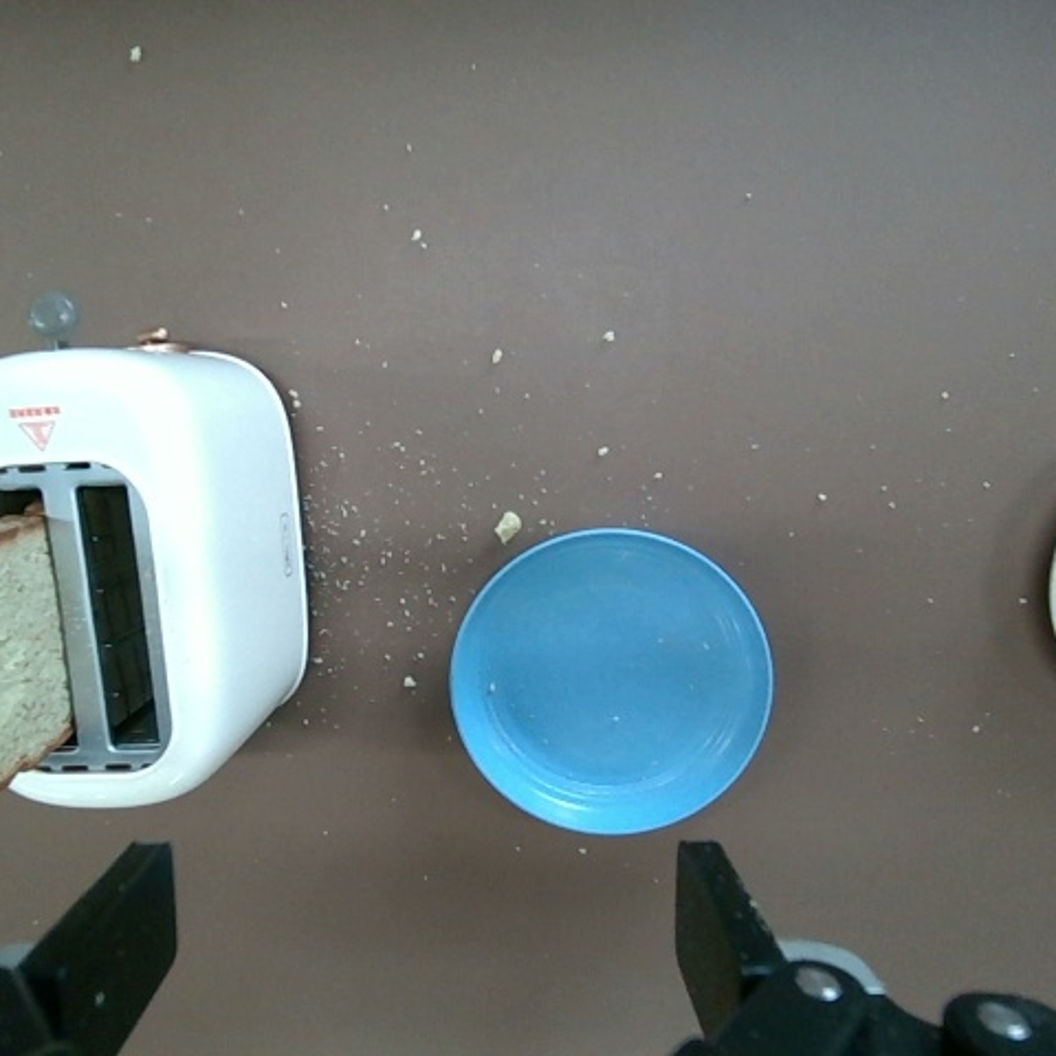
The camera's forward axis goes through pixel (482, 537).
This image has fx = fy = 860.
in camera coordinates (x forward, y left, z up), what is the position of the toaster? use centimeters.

(38.0, 14.7, 3.9)

